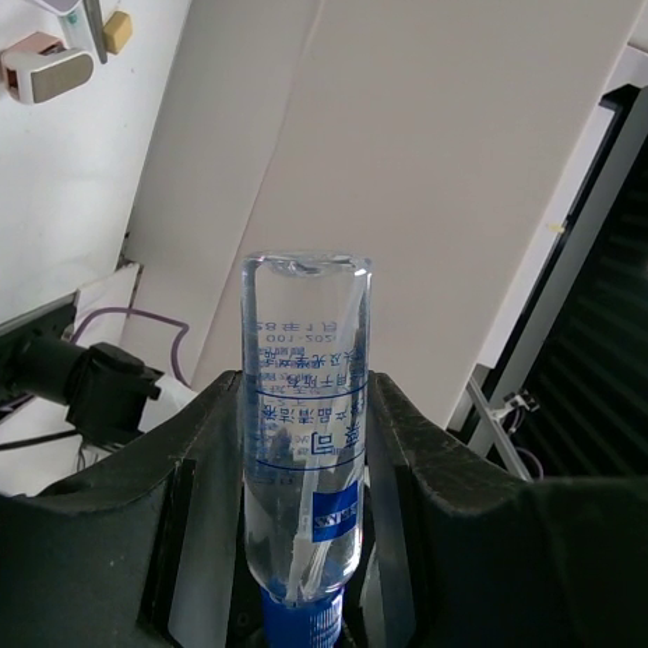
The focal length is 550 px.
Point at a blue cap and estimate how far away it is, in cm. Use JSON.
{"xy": [305, 626], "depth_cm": 13.8}
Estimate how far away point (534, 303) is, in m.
3.890
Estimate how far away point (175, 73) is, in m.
0.746
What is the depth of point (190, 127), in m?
0.772
